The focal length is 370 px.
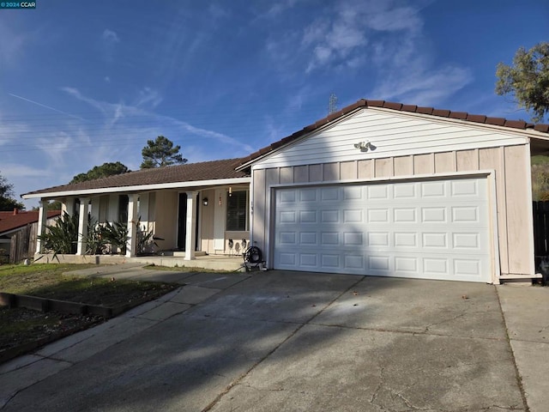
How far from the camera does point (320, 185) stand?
918 centimetres

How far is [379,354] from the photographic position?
14.1ft

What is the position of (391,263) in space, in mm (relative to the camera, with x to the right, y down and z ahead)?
(2589, 1280, 8156)

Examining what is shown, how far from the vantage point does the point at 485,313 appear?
17.7 ft

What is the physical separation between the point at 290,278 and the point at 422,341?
4.24 m

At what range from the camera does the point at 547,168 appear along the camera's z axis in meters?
20.3

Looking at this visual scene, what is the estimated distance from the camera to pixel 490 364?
3803mm

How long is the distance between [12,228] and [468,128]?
2808 cm

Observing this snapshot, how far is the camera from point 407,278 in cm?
795

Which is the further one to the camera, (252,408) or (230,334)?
(230,334)

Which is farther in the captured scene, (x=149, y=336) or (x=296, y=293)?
(x=296, y=293)

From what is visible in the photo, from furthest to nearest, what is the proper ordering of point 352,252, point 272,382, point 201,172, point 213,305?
point 201,172 > point 352,252 > point 213,305 > point 272,382

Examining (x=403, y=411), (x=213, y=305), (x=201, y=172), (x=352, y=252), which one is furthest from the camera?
(x=201, y=172)

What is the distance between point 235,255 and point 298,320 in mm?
7142

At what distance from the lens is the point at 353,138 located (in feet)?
28.8

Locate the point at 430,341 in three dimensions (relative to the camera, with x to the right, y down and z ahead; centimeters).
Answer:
(192, 166, 454)

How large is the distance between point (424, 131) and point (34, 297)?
9.15 meters

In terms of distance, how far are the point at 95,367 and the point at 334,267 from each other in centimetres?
553

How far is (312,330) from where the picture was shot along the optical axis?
5309 millimetres

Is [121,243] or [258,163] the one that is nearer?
[258,163]

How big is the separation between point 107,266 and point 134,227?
5.29ft

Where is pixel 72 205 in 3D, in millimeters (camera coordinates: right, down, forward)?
(-9284, -20, 16953)

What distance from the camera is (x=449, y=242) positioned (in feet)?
25.0
